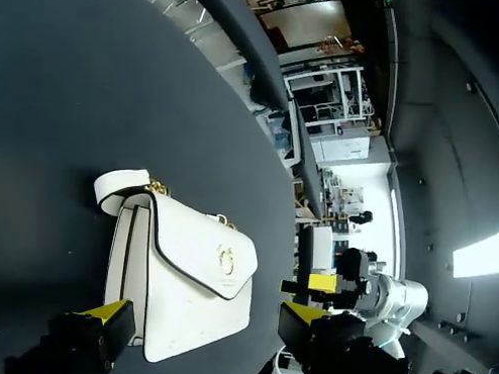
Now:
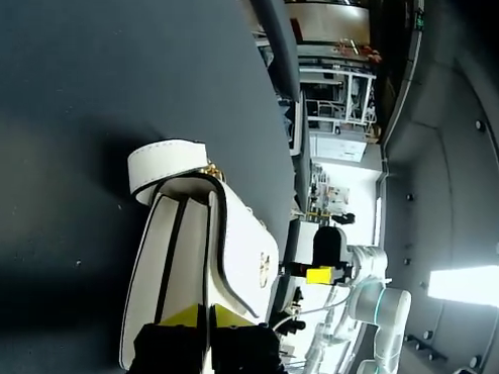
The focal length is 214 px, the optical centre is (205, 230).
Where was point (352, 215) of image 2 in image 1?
[369, 213]
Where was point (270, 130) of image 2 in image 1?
[246, 144]
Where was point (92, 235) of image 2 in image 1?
[76, 238]
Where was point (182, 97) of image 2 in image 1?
[136, 136]
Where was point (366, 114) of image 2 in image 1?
[363, 108]
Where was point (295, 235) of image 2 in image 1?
[310, 242]
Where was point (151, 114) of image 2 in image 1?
[111, 155]
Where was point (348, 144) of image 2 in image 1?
[353, 141]
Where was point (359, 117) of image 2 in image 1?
[357, 113]
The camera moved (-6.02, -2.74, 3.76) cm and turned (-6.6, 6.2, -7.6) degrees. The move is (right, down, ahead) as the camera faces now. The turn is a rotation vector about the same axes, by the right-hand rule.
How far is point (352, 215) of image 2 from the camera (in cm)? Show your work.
Match in image 1: (369, 213)
Lens distortion: too large to triangulate
Estimated depth ≈ 426.4 cm
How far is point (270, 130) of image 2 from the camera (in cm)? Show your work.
Match in image 1: (246, 144)
Lens distortion: too large to triangulate
Estimated depth ≈ 39.0 cm
